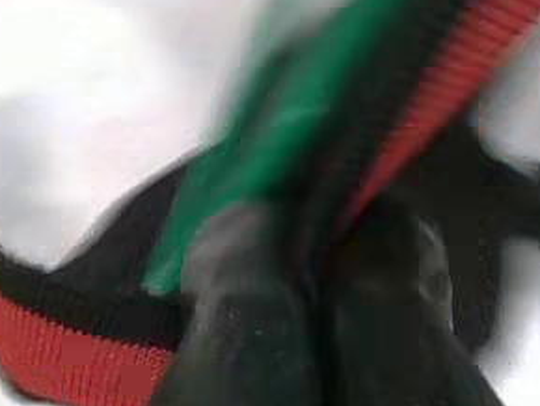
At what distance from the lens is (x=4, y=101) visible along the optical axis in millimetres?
767

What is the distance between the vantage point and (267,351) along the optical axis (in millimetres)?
64

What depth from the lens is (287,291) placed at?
0.071 m

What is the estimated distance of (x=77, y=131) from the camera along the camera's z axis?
76.4 cm

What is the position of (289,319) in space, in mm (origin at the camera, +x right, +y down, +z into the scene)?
(2, 11, 68)

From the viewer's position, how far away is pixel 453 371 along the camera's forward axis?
0.064m

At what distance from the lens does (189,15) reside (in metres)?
0.782

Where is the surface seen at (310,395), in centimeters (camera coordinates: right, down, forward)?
(0.3, 1.6, 6.2)

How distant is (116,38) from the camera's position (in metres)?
0.779

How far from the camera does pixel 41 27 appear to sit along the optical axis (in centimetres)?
77.9

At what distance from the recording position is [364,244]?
76mm
